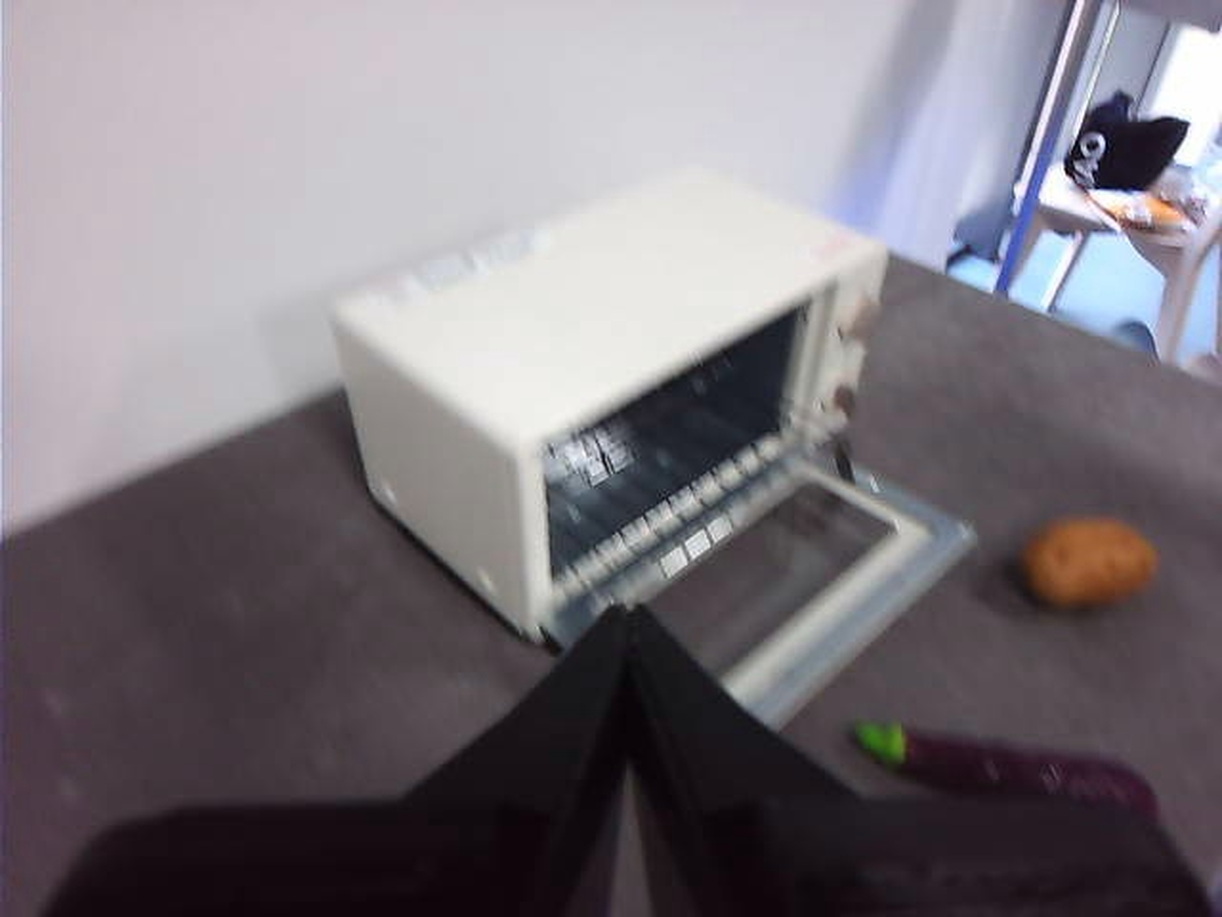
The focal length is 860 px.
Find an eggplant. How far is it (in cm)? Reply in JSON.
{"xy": [1011, 767], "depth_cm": 51.5}
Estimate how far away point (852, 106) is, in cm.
124.8
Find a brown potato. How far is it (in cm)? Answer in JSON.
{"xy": [1089, 562], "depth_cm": 61.6}
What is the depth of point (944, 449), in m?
0.786
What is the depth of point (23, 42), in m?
0.544
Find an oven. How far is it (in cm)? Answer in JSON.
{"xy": [575, 325], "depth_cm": 55.9}
